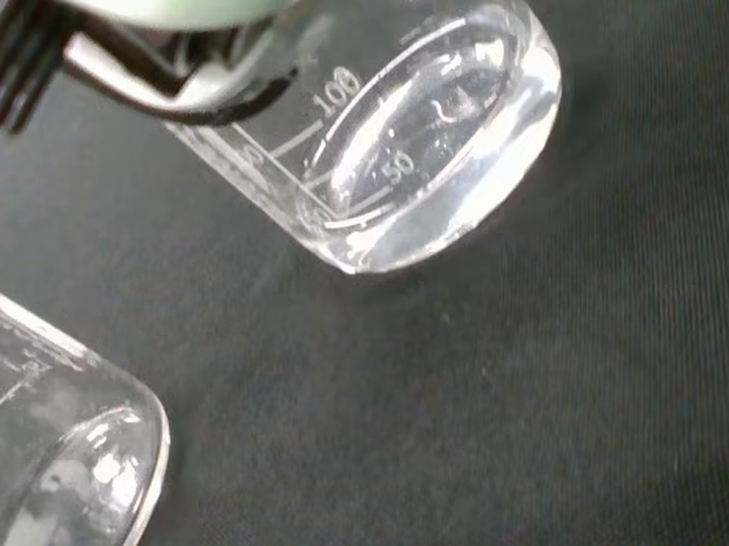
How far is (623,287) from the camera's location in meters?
0.14

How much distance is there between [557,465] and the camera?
0.12m

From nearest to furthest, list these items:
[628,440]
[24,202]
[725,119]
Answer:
[628,440] → [725,119] → [24,202]

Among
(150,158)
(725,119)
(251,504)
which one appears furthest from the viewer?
(150,158)

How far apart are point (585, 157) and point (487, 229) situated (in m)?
0.02

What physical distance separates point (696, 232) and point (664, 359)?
2.1 cm

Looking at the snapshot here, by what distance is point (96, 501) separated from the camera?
19.0 cm

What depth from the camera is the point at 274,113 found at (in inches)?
6.26

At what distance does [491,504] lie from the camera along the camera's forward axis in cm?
12.9

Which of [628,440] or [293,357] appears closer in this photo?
[628,440]

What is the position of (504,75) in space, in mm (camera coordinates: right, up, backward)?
(24, 34, -163)

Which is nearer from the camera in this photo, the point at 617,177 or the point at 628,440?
the point at 628,440

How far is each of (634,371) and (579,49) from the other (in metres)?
0.08

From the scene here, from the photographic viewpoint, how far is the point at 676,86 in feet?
0.52

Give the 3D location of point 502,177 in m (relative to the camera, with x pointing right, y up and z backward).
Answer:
(0.024, 0.017, -0.166)

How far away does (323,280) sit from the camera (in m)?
0.20

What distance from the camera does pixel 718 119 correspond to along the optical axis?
146 mm

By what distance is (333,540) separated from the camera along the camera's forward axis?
146 mm

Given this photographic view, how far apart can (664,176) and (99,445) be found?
0.405 feet

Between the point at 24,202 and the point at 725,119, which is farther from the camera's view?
the point at 24,202

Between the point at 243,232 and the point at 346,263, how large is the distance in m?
0.06

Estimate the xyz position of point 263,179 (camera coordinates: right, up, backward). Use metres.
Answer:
(-0.018, 0.017, -0.171)

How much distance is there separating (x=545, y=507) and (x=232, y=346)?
9.9cm
